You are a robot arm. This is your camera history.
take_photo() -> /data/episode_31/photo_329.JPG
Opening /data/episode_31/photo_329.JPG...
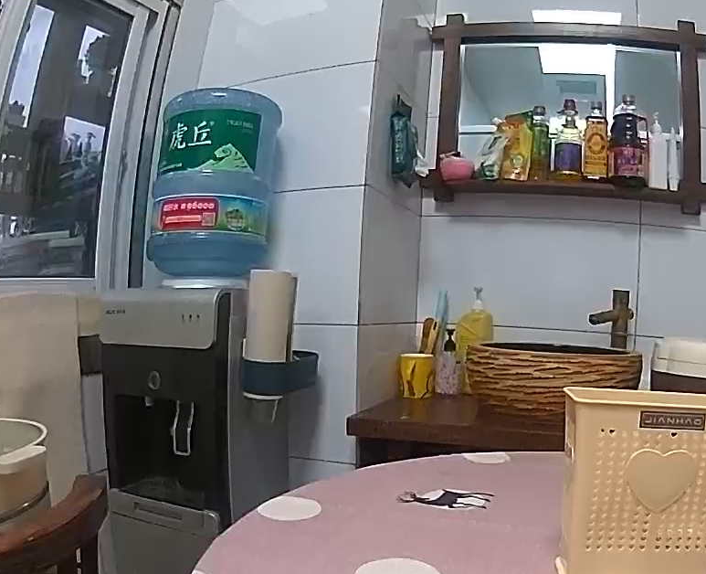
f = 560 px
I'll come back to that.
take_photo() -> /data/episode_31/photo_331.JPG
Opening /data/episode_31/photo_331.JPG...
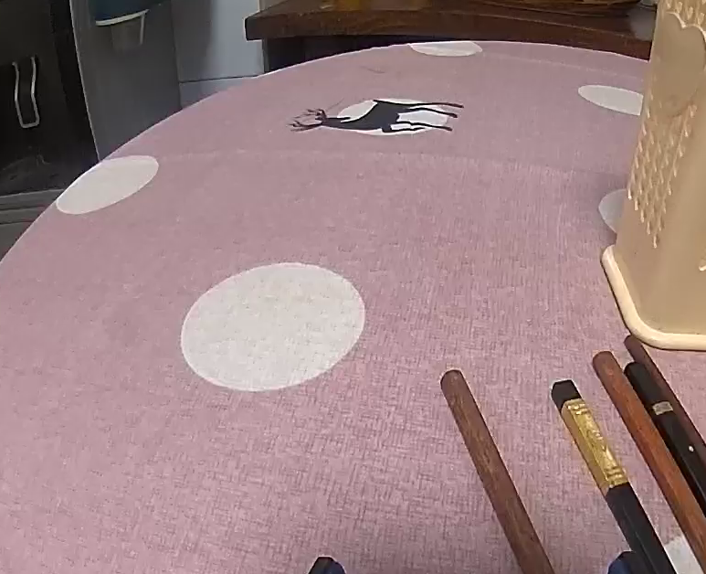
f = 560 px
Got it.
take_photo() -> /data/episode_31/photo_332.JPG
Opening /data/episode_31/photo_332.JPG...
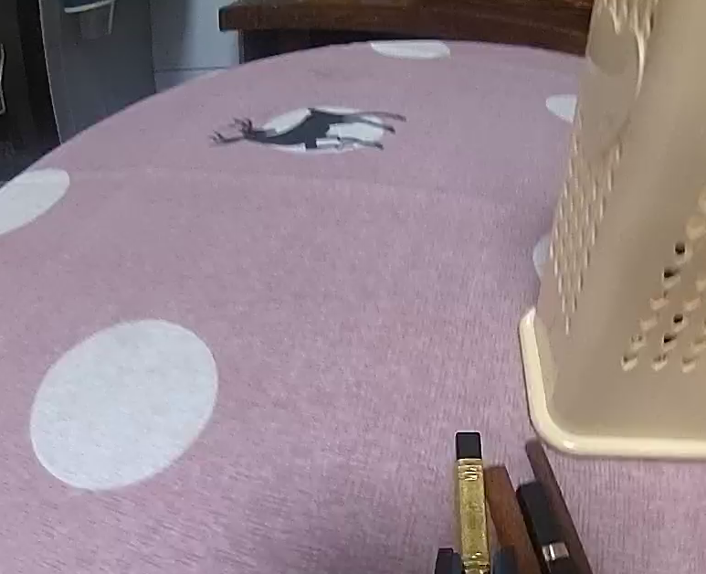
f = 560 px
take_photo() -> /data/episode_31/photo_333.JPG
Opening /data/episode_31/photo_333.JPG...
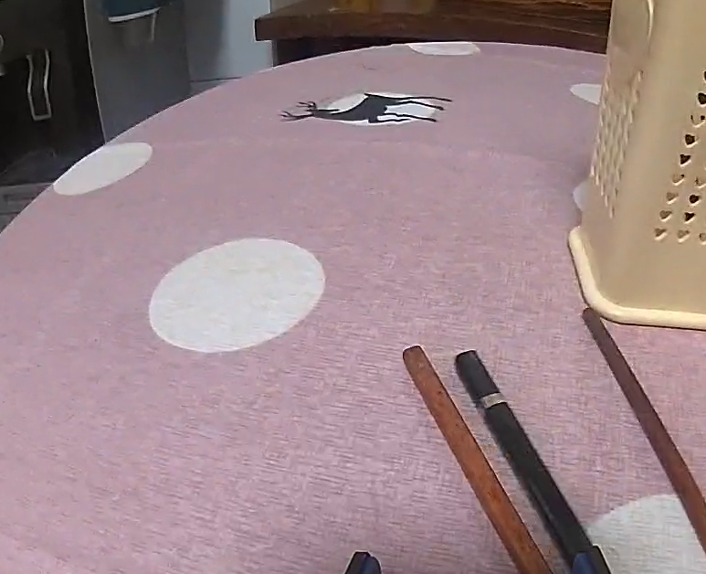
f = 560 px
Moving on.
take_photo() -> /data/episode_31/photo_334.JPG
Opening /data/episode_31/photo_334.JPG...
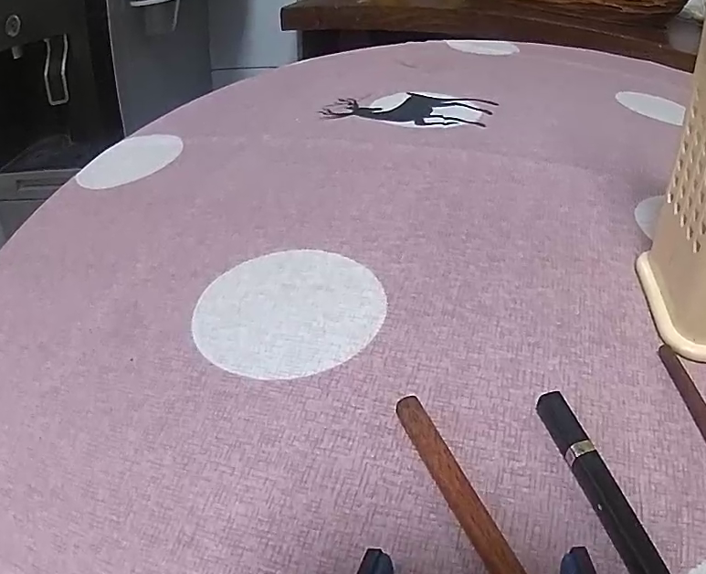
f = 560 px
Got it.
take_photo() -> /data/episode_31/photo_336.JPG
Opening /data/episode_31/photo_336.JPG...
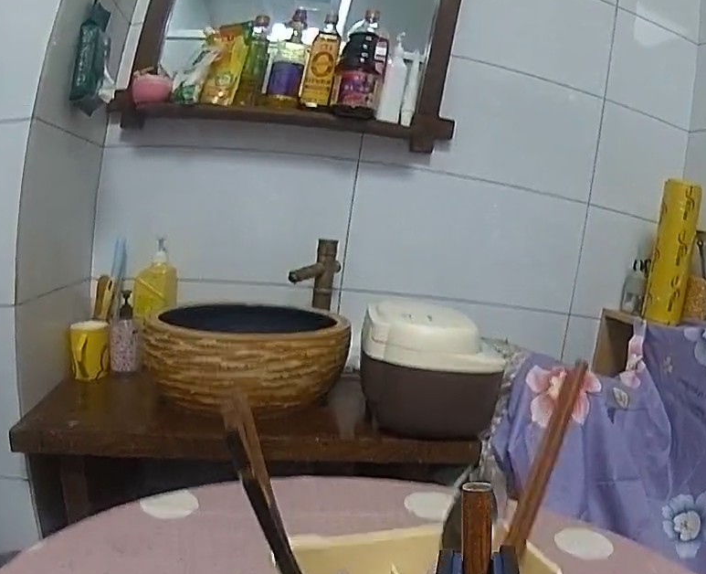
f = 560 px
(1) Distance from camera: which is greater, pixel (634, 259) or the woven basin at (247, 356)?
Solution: pixel (634, 259)
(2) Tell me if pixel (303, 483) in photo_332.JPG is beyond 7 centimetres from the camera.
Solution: yes
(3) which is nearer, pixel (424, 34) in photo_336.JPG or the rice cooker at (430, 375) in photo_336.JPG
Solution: the rice cooker at (430, 375) in photo_336.JPG
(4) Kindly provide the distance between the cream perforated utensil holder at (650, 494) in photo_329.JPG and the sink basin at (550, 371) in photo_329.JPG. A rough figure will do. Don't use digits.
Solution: sixty-five centimetres
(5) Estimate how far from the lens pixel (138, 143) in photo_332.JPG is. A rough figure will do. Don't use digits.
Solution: thirty-three centimetres
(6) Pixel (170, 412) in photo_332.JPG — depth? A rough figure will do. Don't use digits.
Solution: seventeen centimetres
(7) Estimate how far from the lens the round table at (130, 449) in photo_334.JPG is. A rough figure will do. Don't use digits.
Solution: sixteen centimetres
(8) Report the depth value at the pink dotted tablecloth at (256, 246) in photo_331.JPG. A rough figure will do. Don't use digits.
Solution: twenty-five centimetres
